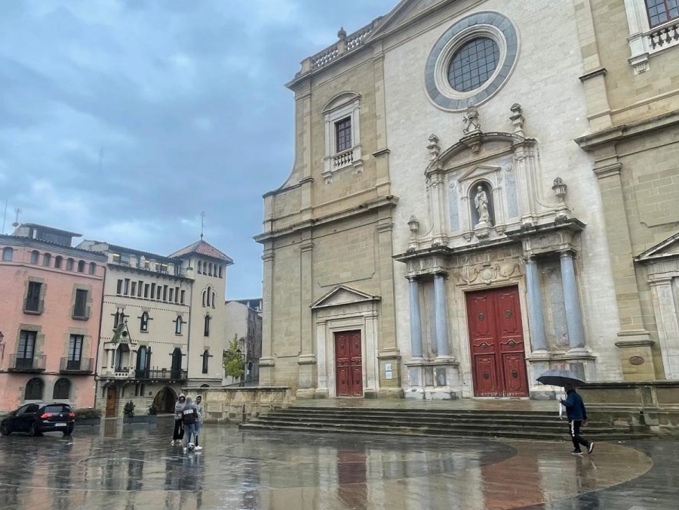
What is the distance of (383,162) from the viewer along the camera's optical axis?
22.6 m

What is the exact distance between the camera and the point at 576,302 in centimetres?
1633

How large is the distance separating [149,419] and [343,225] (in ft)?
50.5

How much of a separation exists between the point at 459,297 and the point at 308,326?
7.06 meters

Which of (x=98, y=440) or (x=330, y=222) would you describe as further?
(x=330, y=222)

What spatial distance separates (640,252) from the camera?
1583cm

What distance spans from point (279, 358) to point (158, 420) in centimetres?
1100

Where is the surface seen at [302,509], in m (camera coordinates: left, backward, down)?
(0.42, -6.13, 2.87)

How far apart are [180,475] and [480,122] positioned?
1628cm

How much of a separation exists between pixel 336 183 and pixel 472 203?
683 cm

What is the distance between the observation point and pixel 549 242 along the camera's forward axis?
16.9 metres

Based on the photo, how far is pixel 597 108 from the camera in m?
17.4

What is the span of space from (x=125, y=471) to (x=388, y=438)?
275 inches

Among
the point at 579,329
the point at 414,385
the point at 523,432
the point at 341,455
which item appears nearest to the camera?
the point at 341,455

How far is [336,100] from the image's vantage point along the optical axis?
25.2 m

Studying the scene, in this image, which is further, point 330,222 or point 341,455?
point 330,222

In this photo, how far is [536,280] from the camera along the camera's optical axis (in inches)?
678

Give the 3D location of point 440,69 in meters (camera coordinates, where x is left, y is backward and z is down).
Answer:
(-4.04, -22.01, -7.46)

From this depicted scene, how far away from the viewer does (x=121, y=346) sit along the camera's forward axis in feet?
129

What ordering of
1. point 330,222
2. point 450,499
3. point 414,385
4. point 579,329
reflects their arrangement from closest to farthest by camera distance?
point 450,499, point 579,329, point 414,385, point 330,222

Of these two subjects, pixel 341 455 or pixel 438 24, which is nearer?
pixel 341 455

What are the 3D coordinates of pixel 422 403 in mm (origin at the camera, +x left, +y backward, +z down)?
(-2673, -17763, 4797)

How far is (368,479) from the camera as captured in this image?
7982 mm
